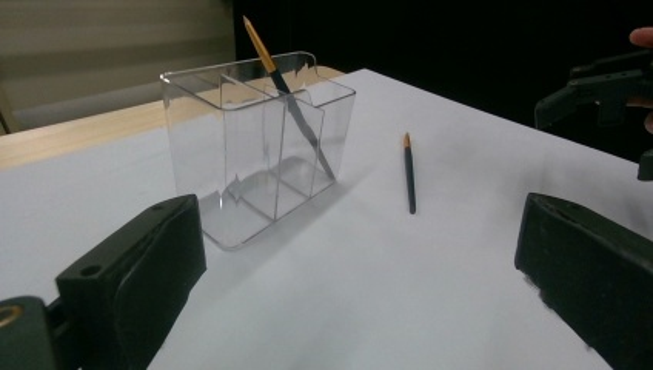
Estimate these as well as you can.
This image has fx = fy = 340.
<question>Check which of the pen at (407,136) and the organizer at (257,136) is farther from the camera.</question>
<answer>the pen</answer>
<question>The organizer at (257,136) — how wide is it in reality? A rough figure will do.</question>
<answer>about 13 centimetres</answer>
